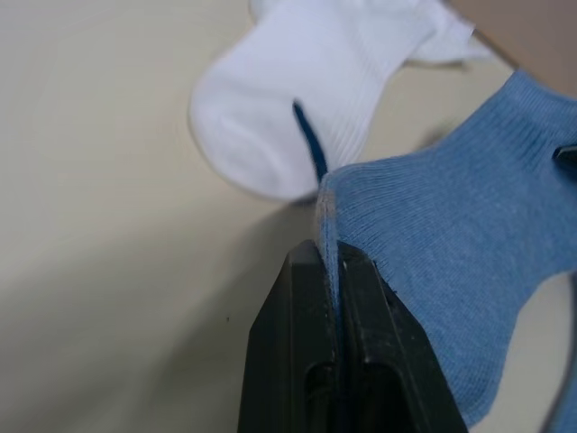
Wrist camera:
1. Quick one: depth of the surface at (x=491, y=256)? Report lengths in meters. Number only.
0.132
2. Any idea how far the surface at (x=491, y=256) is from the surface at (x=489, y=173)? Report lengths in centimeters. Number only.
3.9
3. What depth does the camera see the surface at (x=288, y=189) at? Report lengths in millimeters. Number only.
137
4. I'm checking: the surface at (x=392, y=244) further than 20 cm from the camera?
No.
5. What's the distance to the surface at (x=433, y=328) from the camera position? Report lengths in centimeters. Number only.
10.4
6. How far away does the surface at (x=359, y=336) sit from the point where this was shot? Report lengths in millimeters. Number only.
61
